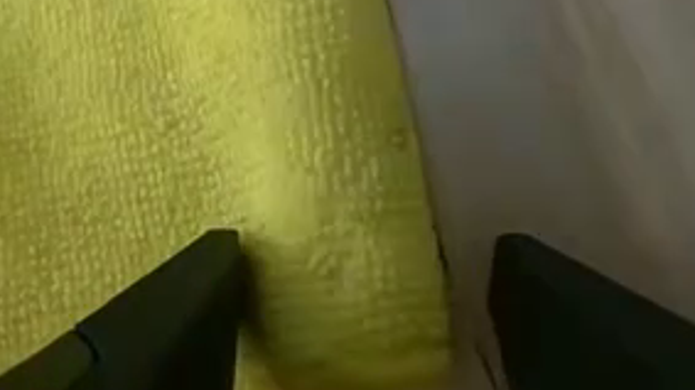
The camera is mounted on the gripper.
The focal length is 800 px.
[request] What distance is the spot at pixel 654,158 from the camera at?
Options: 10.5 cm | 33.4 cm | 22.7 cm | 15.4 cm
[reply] 10.5 cm
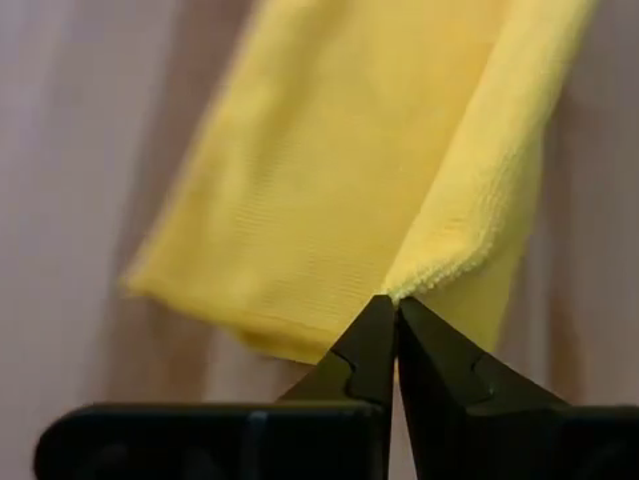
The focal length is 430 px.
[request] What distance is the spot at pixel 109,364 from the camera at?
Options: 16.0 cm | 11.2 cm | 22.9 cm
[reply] 16.0 cm
